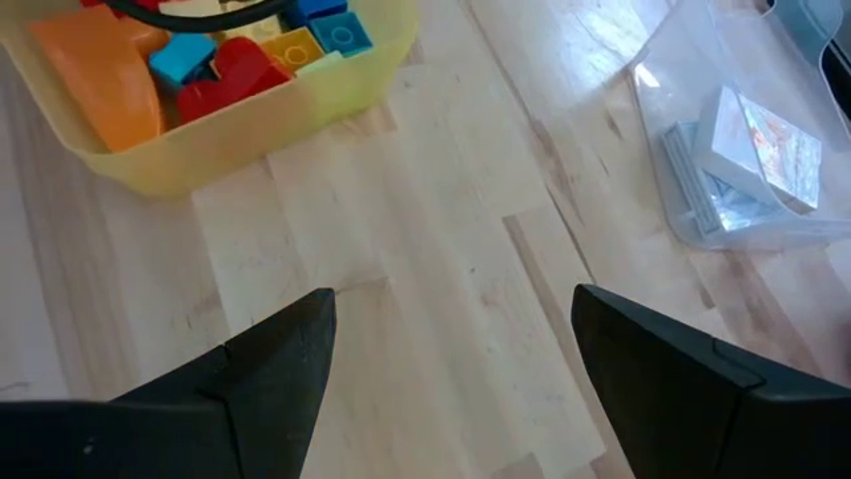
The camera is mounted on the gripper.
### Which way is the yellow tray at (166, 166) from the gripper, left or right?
left

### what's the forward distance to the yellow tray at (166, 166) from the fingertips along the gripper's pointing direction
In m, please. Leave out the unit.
0.115

